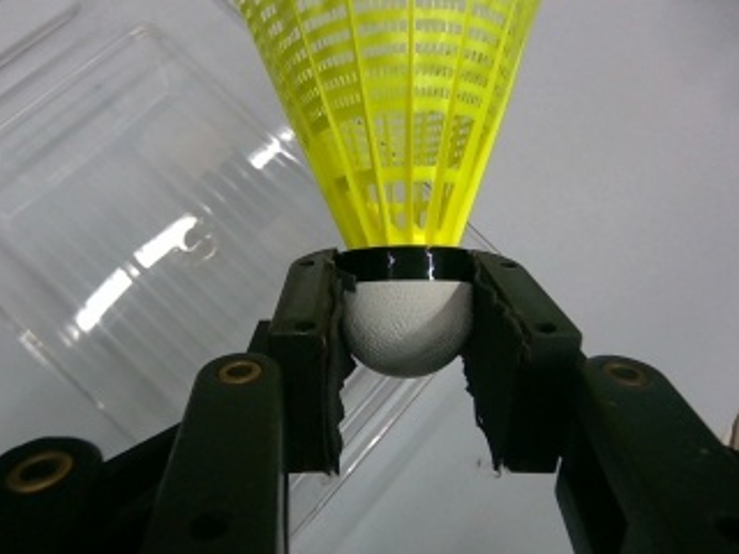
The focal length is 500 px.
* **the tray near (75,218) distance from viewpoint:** 0.265 m.
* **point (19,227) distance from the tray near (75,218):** 0.027 m.
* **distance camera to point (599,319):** 0.307 m.
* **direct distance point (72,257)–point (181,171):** 0.074 m.
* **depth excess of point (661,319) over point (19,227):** 0.057 m.
